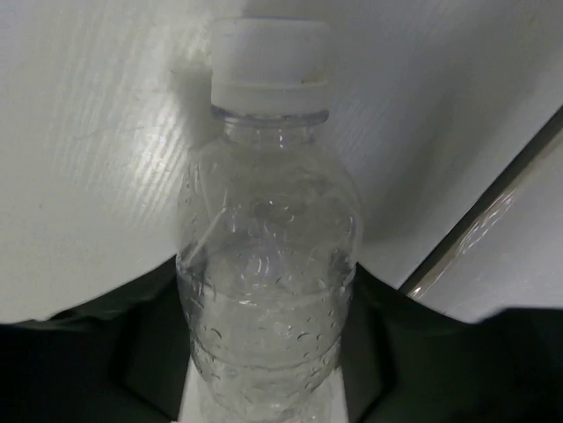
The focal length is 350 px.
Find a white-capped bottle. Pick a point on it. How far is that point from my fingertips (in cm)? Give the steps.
Where the fingertips would meet: at (267, 253), depth: about 14.9 cm
White-capped bottle: at (268, 264), depth: about 10.6 cm
Ahead = object depth - fingertip depth = 10.6 - 14.9 = -4.3 cm
Right of the fingertips: about 0.2 cm
Down from the fingertips: about -0.1 cm
Total distance = sqrt(ahead^2 + right^2 + down^2) = sqrt((-4.3)^2 + 0.2^2 + (-0.1)^2) = 4.3 cm
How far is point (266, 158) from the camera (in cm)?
11.9
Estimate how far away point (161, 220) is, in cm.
15.0
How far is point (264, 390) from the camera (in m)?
0.120
